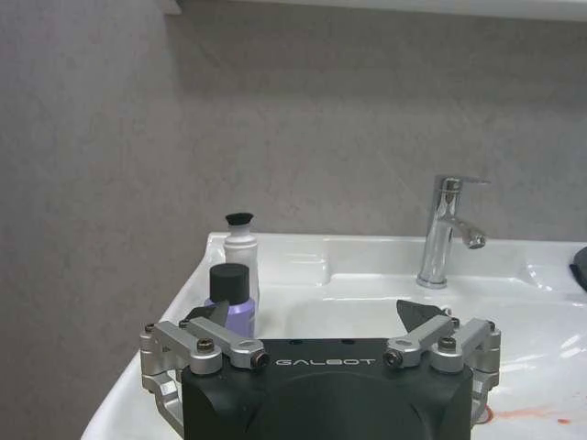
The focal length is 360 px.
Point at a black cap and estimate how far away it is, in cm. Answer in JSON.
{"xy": [229, 277], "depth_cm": 29.7}
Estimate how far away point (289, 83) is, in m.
0.614
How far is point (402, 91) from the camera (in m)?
0.624
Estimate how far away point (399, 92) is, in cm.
62.4
